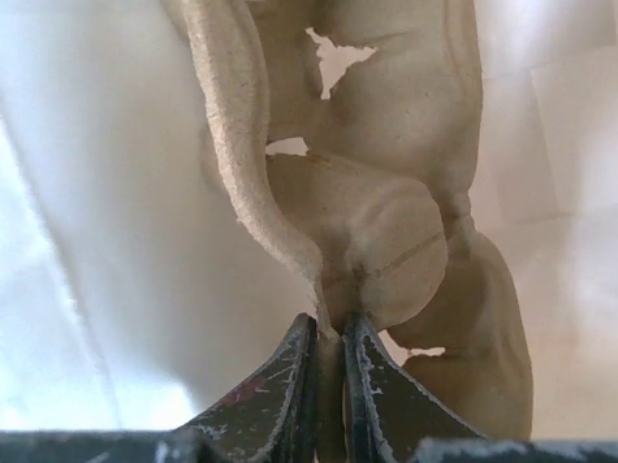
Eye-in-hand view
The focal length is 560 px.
The brown pulp cup carrier at [383, 112] appears at a camera distance of 16 centimetres.
In this image, the depth of the spot at pixel [221, 429] is roughly 8 centimetres.
The real-world distance between the spot at pixel [221, 429] and the brown pulp cup carrier at [383, 112] is approximately 11 centimetres.
The estimated depth of the spot at pixel [435, 24] from the camera is 16 centimetres.
The distance of the spot at pixel [368, 224] from the spot at pixel [502, 411] is about 8 centimetres.
The camera's distance to the spot at pixel [368, 224] comes out to 14 centimetres.
